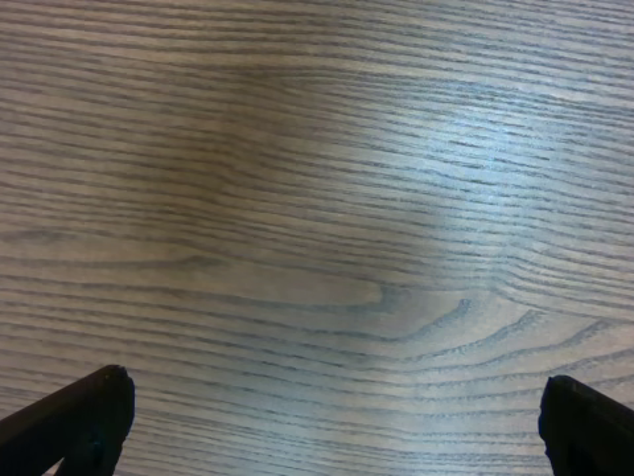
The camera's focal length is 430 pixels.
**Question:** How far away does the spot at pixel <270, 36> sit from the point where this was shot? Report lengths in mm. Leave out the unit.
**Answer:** 175

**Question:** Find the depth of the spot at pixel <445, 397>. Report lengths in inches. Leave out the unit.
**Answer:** 8

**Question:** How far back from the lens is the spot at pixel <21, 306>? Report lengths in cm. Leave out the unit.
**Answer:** 21

